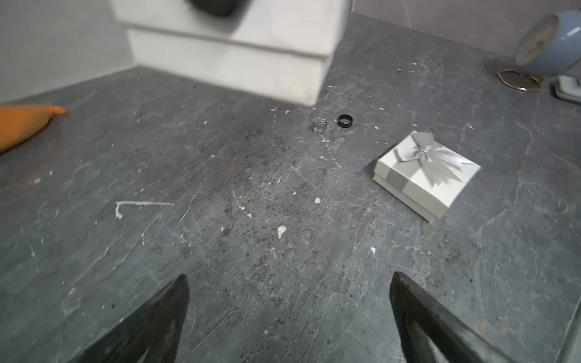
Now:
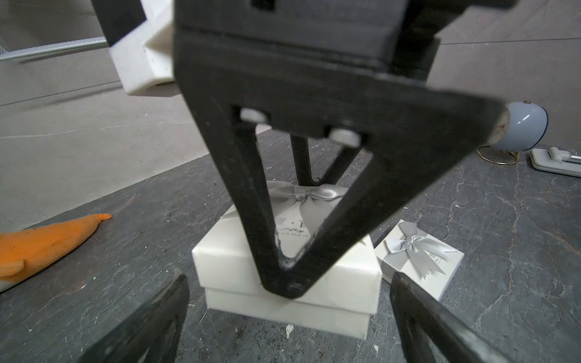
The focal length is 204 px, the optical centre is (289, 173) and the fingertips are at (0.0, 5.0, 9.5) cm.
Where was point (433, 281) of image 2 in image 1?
[447, 188]
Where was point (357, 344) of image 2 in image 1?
[353, 246]
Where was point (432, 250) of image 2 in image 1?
[448, 160]
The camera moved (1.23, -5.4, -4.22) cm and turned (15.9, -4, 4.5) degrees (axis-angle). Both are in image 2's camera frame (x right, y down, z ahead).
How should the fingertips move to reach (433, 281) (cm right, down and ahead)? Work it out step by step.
In image 1: (447, 188)
Lens distortion: small
With the camera's turn undone = (447, 188) rotated by (-15.9, 4, -4.5) degrees = (484, 235)
Parallax in x = 484 - 433 = 51 px
Pixels from centre = 484 - 289 = 195 px
Depth = (focal length · move right - pixels from centre · move ahead) / parallax = (204 · 1.23 - 195 · (-4.22)) / 51 = (250.92 - (-822.9)) / 51 = 1073.82 / 51 = 21.1 cm
Right of the camera ≈ 15.0 cm
Down from the camera ≈ 10.4 cm
Offset = (right, down, depth) - fingertips = (15.0, 10.4, 21.1) - (0.0, 5.0, 9.5) = (15.0, 5.4, 11.6) cm
Is that point where the fingertips would close? no
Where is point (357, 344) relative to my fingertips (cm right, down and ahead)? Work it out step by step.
In image 1: (353, 246)
Lens distortion: small
With the camera's turn undone = (353, 246) rotated by (-15.9, 4, -4.5) degrees = (390, 315)
Parallax in x = 390 - 357 = 33 px
Pixels from centre = 390 - 289 = 101 px
Depth = (focal length · move right - pixels from centre · move ahead) / parallax = (204 · 1.23 - 101 · (-4.22)) / 33 = (250.92 - (-426.22)) / 33 = 677.14 / 33 = 20.5 cm
Right of the camera ≈ 6.8 cm
Down from the camera ≈ 16.2 cm
Offset = (right, down, depth) - fingertips = (6.8, 16.2, 20.5) - (0.0, 5.0, 9.5) = (6.8, 11.2, 11.0) cm
Is that point where the fingertips would close? no
